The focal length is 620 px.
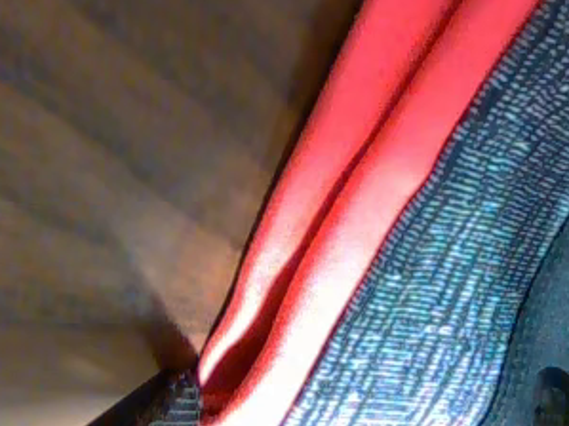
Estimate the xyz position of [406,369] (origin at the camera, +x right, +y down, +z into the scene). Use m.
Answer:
(0.021, 0.027, 0.107)

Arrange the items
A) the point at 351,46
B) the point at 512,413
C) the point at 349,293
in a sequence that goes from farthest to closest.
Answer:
the point at 512,413 → the point at 349,293 → the point at 351,46

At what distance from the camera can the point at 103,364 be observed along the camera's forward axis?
3.55 inches

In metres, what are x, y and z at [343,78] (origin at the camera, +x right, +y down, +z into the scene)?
(0.007, -0.016, 0.074)

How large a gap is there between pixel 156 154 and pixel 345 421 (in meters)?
0.062

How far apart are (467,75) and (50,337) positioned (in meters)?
0.063

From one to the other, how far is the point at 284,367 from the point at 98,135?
0.048 meters

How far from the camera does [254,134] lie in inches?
2.95

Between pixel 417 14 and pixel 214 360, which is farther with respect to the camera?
pixel 214 360

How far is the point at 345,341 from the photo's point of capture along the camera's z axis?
0.098 metres

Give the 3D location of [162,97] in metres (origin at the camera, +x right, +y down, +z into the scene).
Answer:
(-0.012, -0.012, 0.065)

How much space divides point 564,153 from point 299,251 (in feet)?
0.150

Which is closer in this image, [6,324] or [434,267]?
[6,324]

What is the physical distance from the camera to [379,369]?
10.5cm

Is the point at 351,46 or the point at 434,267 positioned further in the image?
the point at 434,267

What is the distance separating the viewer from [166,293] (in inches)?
3.41

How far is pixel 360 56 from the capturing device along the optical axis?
0.239 ft

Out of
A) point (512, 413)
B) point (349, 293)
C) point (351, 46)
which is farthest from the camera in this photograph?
point (512, 413)

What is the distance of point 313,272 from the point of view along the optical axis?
0.289 ft

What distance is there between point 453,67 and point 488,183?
2.2cm

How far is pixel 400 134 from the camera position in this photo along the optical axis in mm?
80

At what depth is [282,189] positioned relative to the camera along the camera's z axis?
3.25 inches

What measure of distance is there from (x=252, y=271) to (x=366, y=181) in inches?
0.83
